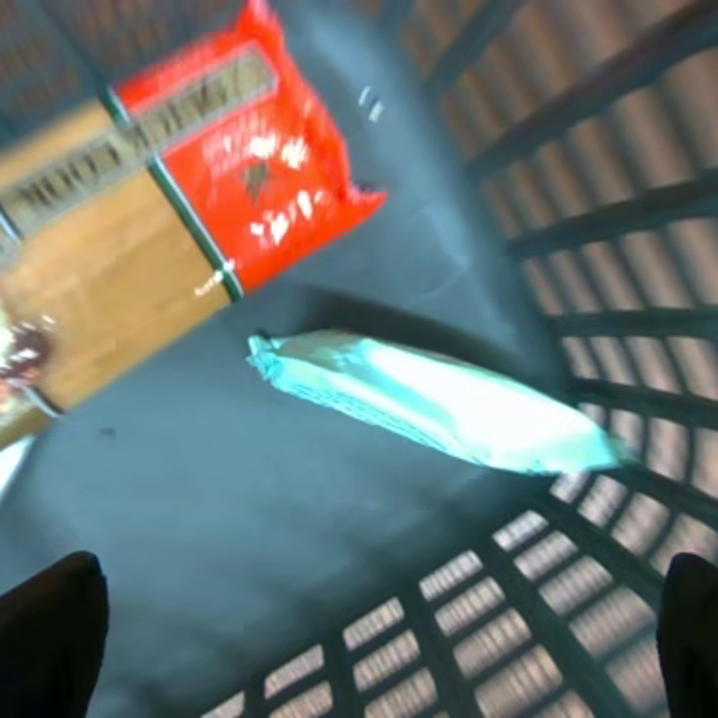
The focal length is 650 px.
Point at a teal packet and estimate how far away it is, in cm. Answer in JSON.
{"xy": [407, 389], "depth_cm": 24.6}
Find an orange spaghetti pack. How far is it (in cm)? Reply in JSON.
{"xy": [254, 172], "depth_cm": 24.0}
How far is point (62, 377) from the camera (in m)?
0.229
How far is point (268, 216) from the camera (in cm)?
24.4
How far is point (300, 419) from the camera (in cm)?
27.3
